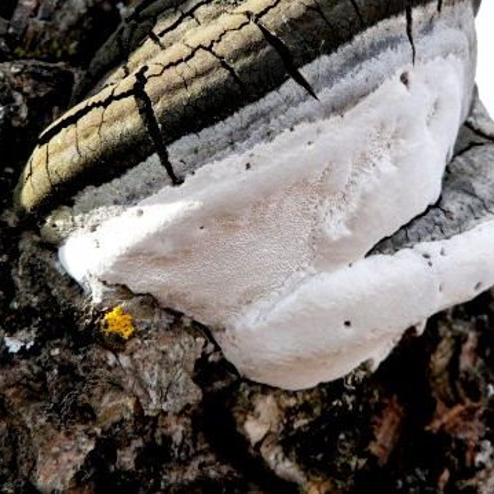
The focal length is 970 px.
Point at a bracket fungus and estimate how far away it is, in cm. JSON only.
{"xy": [293, 147], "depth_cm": 24.4}
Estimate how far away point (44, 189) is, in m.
0.262
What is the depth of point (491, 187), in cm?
30.0
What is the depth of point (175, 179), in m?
0.244
